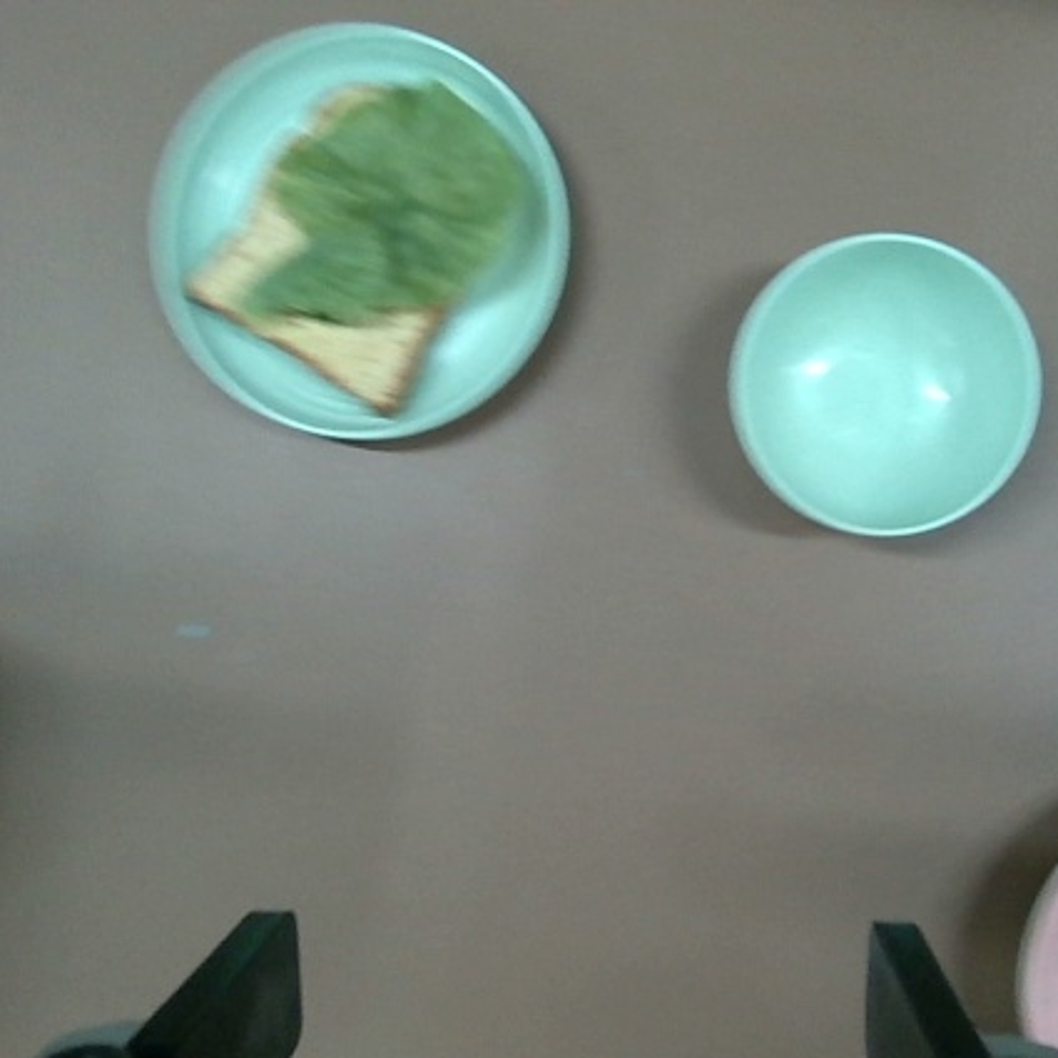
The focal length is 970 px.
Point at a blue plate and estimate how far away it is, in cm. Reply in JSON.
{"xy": [257, 105], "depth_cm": 47.1}
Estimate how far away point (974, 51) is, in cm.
47.4
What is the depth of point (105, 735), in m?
0.498
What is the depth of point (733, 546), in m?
0.484
